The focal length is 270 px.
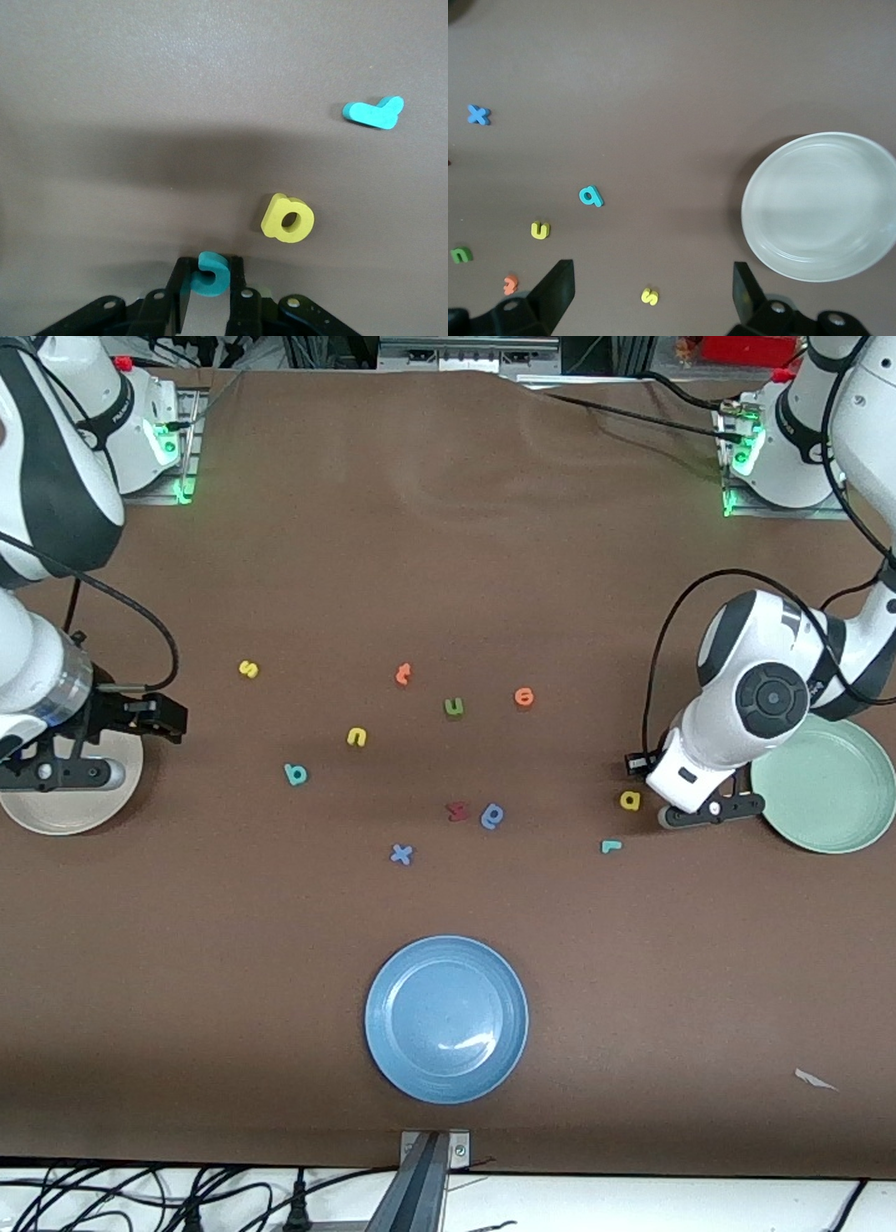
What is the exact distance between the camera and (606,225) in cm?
39.0

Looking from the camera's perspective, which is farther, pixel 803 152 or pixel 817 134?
pixel 803 152

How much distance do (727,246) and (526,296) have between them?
0.30 m

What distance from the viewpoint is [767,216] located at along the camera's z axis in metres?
0.36

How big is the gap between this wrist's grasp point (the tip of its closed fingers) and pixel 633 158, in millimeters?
217

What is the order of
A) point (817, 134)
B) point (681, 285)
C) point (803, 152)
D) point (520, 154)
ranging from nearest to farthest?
point (817, 134), point (803, 152), point (520, 154), point (681, 285)

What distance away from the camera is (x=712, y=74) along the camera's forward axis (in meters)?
0.33

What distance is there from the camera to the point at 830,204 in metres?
0.35

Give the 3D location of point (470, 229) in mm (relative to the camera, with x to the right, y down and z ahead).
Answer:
(-310, 92, 408)

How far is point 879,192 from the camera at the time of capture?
33.9 cm

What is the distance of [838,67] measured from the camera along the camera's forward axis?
319 mm

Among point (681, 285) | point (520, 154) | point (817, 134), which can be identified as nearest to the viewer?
point (817, 134)

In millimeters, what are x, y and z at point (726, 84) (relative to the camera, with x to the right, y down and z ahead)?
(65, -104, 333)

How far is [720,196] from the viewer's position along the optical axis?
14.39 inches

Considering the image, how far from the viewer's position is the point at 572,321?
17.09 inches

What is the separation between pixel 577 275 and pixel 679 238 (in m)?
0.17

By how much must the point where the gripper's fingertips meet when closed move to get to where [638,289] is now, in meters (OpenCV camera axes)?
(-0.042, 0.123, 0.246)

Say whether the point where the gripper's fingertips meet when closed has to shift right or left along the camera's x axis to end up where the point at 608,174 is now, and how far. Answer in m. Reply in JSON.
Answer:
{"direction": "left", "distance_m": 0.079}

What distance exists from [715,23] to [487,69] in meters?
0.30

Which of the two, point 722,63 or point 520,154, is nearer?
point 722,63

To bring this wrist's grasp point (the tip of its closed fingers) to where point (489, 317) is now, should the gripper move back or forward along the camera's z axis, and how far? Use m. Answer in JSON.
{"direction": "back", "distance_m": 0.062}

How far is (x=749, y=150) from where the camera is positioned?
349mm

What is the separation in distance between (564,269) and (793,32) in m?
0.34

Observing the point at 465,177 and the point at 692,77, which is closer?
the point at 692,77

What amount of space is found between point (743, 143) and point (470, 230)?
16.64 inches

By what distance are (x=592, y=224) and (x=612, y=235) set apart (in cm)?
3.3

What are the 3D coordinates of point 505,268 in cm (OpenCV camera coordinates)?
(-26.4, 15.5, 42.0)
